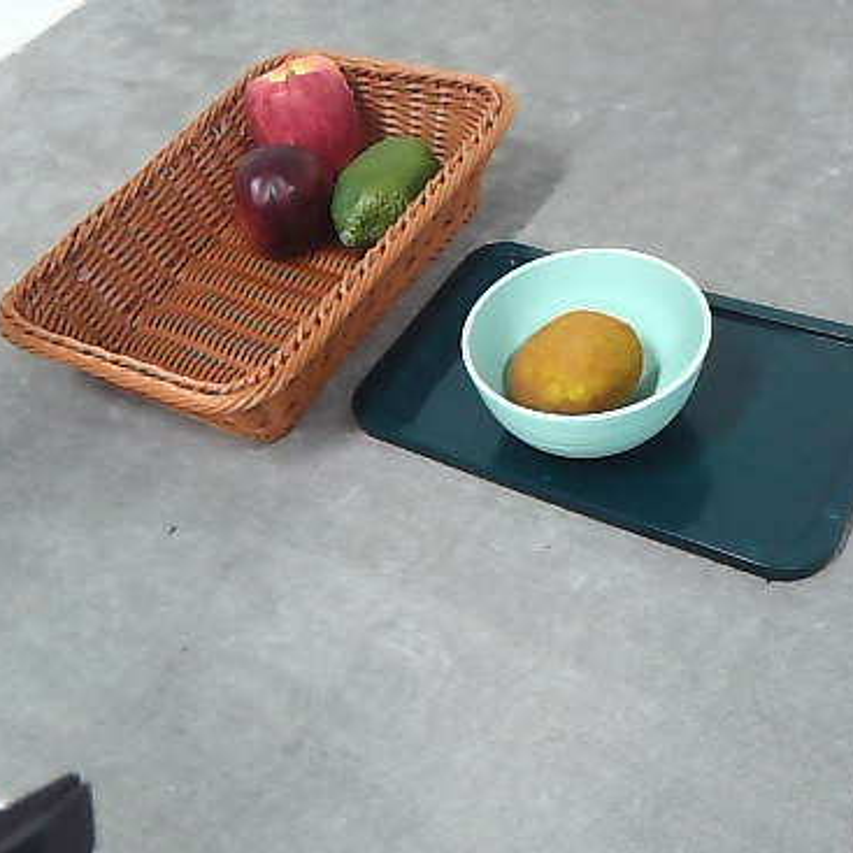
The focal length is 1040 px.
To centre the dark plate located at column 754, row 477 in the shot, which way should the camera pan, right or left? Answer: right
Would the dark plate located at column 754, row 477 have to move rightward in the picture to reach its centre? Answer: no
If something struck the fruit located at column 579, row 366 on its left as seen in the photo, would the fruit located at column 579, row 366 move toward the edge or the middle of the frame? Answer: the edge
